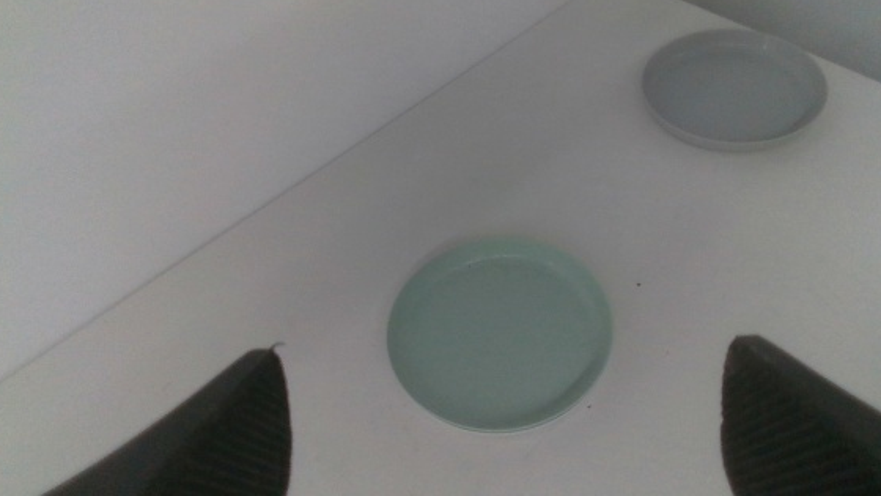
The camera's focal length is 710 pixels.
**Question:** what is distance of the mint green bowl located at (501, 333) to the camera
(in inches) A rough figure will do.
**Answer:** 24

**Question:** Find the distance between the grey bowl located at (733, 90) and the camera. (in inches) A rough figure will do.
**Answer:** 29

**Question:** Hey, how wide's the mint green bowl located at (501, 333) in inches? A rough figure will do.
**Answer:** 7

